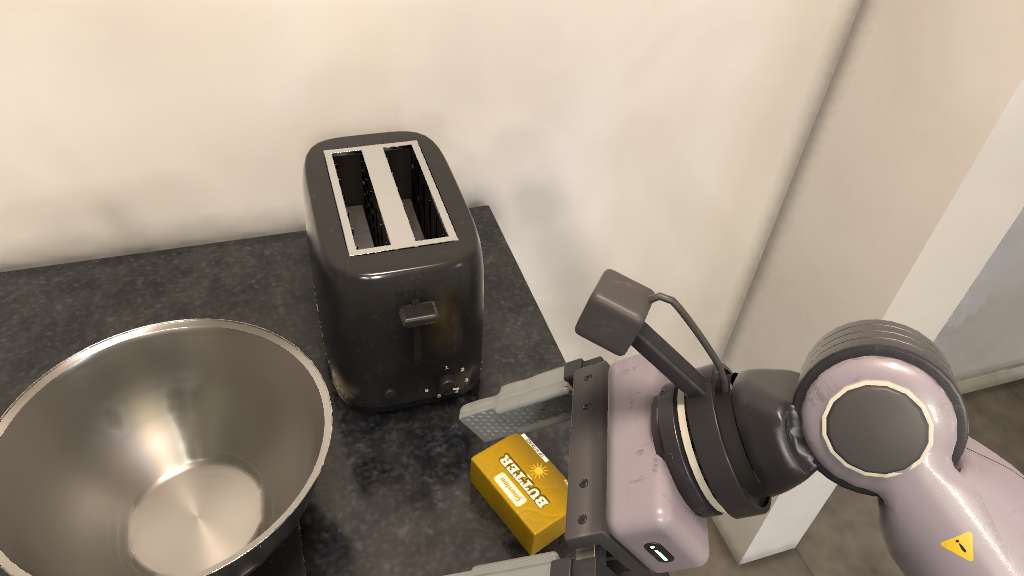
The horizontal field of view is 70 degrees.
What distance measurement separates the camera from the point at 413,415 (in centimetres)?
78.1

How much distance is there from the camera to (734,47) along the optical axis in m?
1.034

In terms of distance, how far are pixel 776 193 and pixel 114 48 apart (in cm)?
101.4

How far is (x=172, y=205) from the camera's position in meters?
0.927

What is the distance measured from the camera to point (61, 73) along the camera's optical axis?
78.2cm

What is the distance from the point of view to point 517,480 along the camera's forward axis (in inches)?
26.97

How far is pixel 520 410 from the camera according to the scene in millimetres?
419

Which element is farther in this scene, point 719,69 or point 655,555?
point 719,69

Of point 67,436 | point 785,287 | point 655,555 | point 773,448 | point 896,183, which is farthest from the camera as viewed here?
point 785,287

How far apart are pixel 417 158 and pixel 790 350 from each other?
855 mm

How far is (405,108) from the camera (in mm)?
937

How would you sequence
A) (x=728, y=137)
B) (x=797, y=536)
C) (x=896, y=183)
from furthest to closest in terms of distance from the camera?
(x=797, y=536)
(x=728, y=137)
(x=896, y=183)

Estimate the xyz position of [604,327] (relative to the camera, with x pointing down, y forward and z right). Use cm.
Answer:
(1.6, 29.7, 3.8)

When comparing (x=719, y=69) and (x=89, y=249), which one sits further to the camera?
(x=719, y=69)

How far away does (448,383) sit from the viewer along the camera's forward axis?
0.756 m

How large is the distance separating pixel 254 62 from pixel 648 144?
569 mm

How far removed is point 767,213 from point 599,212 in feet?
1.115

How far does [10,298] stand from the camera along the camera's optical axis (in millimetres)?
866

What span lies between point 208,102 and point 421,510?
0.529 metres

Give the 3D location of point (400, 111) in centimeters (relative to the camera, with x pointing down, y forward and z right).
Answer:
(-22.7, 93.8, -14.3)

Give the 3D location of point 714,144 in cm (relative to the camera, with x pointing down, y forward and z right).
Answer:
(-22.5, 114.7, 31.8)

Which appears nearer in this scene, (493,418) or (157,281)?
(493,418)

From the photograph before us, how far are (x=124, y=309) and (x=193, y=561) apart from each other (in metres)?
0.367
